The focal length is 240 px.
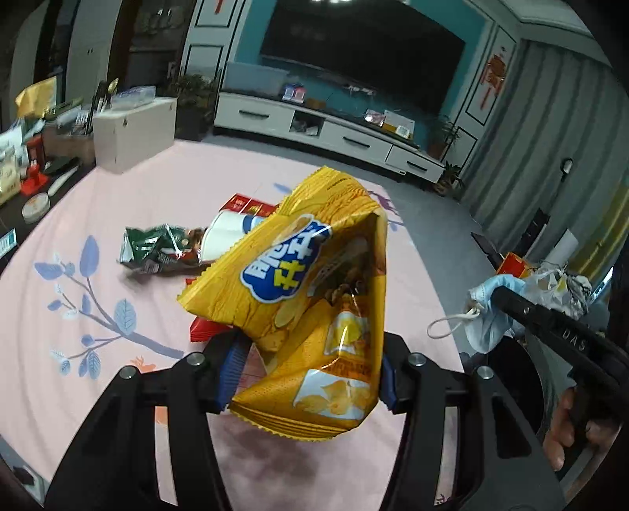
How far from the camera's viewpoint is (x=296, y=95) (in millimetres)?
1566

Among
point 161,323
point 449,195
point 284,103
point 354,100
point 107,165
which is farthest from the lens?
point 449,195

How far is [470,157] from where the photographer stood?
6.672ft

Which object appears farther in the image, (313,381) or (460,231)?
(460,231)

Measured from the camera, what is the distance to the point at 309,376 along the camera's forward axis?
0.079 meters

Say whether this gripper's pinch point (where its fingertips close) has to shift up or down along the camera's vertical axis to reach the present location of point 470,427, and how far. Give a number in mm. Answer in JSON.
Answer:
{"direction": "down", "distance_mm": 19}

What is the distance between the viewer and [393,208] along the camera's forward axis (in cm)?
55.4

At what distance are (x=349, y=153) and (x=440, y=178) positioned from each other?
42.58 inches

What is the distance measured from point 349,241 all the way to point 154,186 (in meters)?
0.414

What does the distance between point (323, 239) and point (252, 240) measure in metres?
0.026

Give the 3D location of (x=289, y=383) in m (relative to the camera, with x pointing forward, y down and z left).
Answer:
(0.079, 0.048, 0.006)

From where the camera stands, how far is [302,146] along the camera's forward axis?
181.1cm

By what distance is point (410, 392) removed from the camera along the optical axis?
0.204ft

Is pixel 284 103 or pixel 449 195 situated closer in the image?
pixel 284 103

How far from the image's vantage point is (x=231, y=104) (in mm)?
1512

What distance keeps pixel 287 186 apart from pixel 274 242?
1.362 feet

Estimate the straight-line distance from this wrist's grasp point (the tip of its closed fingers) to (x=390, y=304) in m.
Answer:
0.232

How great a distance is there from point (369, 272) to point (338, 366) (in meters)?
0.038

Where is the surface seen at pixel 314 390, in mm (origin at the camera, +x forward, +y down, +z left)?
(77, 49, -3)

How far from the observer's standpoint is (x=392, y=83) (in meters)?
1.609

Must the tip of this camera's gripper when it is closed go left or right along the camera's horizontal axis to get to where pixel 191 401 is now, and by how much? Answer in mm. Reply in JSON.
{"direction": "left", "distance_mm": 32}

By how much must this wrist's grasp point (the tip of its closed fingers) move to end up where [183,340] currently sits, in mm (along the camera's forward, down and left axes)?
(76, 52, 121)

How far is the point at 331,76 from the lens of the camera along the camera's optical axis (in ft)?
5.241

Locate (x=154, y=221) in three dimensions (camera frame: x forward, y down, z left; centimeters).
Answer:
(30.6, -4.6, 22.3)

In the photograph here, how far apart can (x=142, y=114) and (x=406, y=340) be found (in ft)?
1.966

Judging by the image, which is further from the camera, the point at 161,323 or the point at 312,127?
the point at 312,127

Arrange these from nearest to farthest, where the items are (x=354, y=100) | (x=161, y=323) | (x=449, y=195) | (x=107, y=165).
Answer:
(x=161, y=323), (x=107, y=165), (x=354, y=100), (x=449, y=195)
